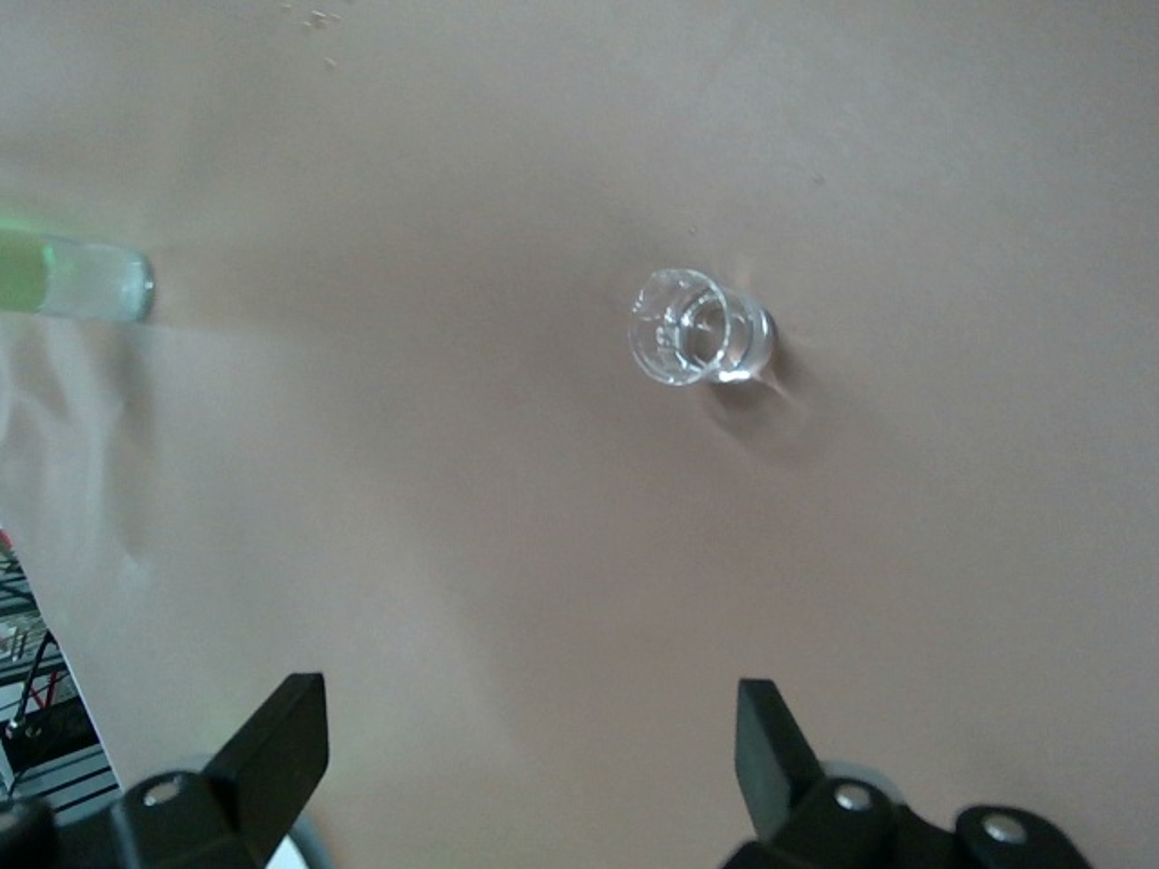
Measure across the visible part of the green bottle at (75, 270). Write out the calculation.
Physical size ≈ 6.8 cm
Endpoints: (70, 317), (79, 241)
Size in pixels = √((79 - 70)² + (317 - 241)²) = 77 px
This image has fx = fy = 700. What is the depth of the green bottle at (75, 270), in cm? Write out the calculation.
Depth = focal length · physical size / size in pixels = 700 · 6.8 / 77 = 61.8 cm
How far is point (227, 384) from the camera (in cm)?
59.5
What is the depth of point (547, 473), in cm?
40.6
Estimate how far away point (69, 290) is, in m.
0.613
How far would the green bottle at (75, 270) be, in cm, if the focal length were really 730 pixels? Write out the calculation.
Depth = focal length · physical size / size in pixels = 730 · 6.8 / 77 = 64.5 cm
